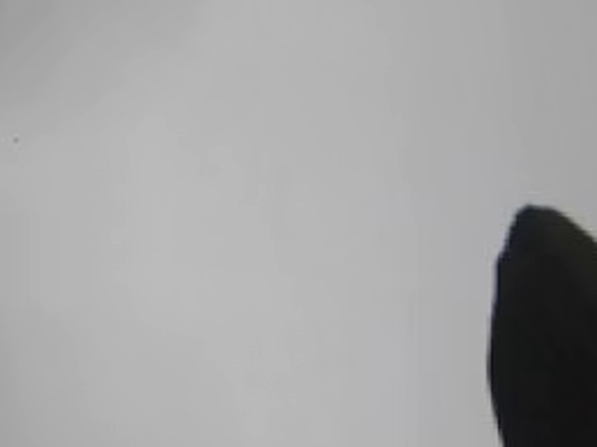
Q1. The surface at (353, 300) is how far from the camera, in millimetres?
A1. 374 mm

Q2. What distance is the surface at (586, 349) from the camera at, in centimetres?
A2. 9.9 cm

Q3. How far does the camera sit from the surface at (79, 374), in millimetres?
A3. 360 mm

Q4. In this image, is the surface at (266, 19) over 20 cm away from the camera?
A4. yes

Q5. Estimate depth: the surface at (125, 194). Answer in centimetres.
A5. 39.0 cm

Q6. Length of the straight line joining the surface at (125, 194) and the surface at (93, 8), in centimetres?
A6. 8.5 cm

